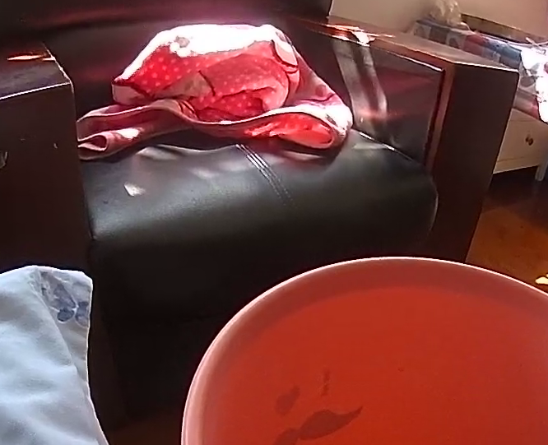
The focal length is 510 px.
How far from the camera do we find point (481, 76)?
0.757 metres

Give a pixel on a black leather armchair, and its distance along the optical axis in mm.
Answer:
(239,214), 674 mm

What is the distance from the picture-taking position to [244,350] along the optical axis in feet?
0.701

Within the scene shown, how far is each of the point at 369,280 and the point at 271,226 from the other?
43.4cm

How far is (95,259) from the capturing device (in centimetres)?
58.9

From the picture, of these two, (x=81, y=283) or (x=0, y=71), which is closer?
(x=81, y=283)

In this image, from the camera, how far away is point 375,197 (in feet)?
2.520

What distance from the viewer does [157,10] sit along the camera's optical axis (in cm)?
97.8

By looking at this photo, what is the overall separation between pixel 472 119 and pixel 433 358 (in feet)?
2.044

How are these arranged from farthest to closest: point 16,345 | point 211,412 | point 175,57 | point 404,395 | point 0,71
1. point 175,57
2. point 0,71
3. point 404,395
4. point 16,345
5. point 211,412

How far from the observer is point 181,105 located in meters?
0.827

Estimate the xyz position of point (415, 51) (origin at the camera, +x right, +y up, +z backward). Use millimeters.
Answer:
(224, 295, -793)

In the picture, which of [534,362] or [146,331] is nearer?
[534,362]

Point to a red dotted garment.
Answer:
(224, 93)

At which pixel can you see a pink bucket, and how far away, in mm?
(446, 377), 278 mm

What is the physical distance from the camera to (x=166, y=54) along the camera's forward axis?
77.9cm

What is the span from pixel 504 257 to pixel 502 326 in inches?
44.51

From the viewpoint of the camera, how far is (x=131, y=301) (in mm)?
620

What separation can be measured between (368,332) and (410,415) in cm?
7.5

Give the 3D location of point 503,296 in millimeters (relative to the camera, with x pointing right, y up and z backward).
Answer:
(123, -36, -251)
